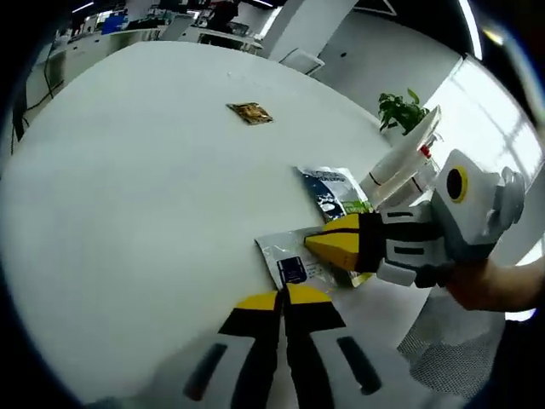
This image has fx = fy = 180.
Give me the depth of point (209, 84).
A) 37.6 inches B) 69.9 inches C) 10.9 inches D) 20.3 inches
C
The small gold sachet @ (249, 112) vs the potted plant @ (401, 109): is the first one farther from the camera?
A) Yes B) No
B
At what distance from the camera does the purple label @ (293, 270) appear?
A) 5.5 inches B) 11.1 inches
A
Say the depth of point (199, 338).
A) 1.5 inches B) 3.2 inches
B
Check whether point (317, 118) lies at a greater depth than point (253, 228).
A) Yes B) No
A
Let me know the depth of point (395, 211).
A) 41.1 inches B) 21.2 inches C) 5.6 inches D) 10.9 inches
C
